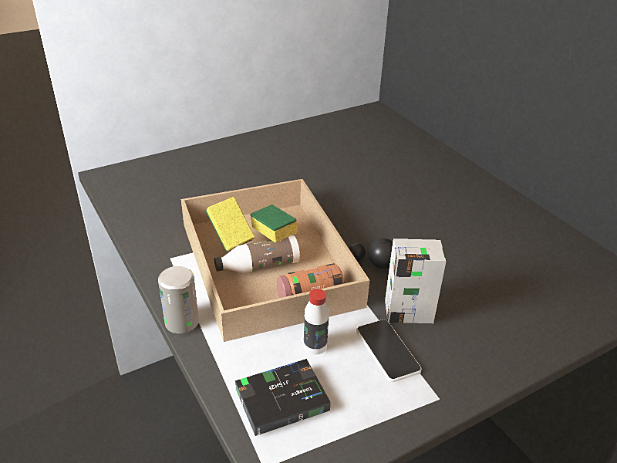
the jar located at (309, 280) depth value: 1.24 m
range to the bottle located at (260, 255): 1.31 m
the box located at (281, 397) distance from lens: 1.05 m
